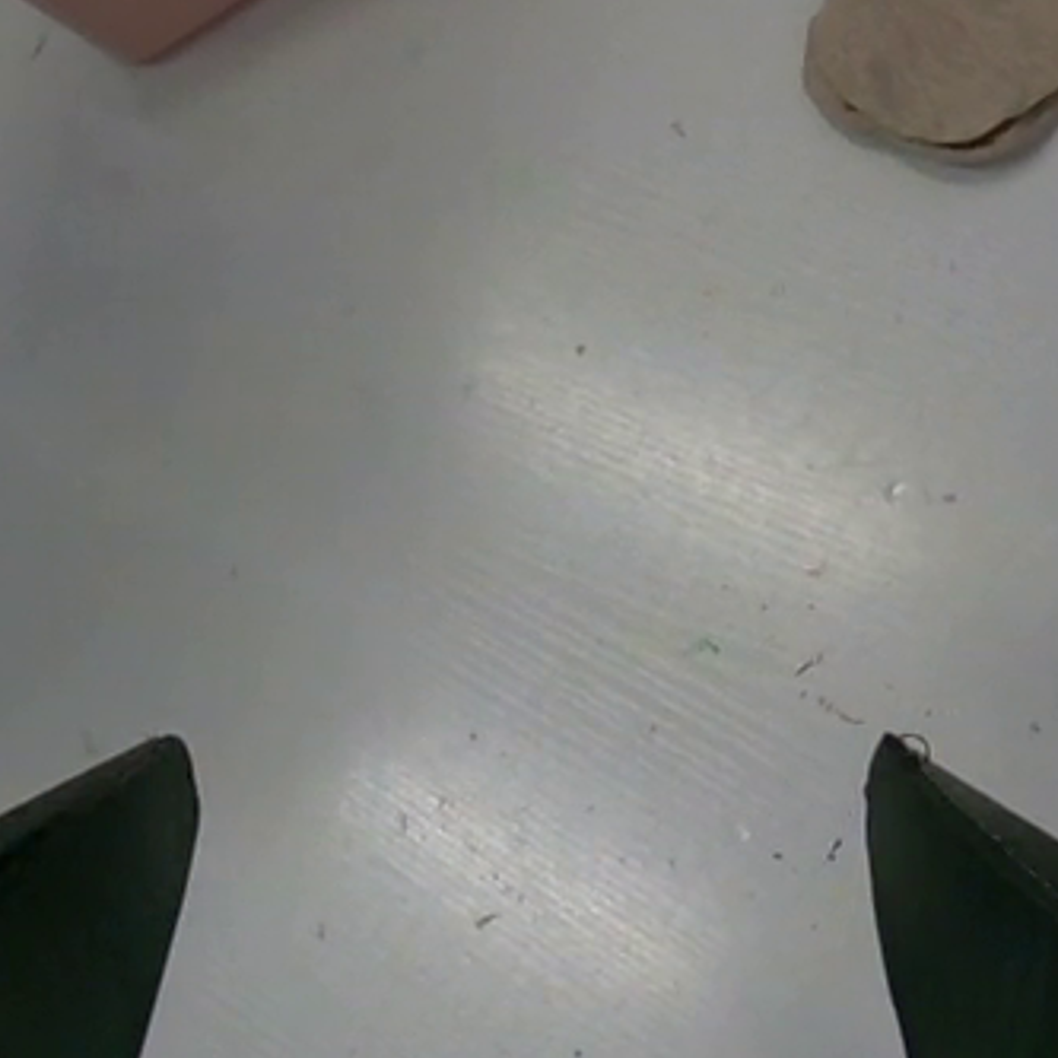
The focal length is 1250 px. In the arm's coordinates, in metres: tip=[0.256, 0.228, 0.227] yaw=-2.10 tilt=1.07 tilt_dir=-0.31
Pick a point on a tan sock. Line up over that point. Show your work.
Tan sock: pixel (964, 30)
Going straight down, the gripper lands at: (848, 794)
Offset right in the image ≈ 0.043 m
Offset up in the image ≈ 0.214 m
Image right, in the arm's axes = (cos(yaw), sin(yaw)) = (cos(-2.10), sin(-2.10)) = (-0.505, -0.863)
Image up, in the arm's axes = (-sin(yaw), cos(yaw)) = (0.863, -0.505)
Move = offset right × image right + offset up × image up = 0.043 × (-0.505, -0.863) + 0.214 × (0.863, -0.505) = (0.163, -0.145) m
Target = tip + move = (0.256, 0.228) + (0.163, -0.145) = (0.419, 0.083) m
Distance to move = √(0.163² + (-0.145)²) = 0.218 m
Lined up before moving (within 0.02 m)? 0.218 ≥ 0.02, so no
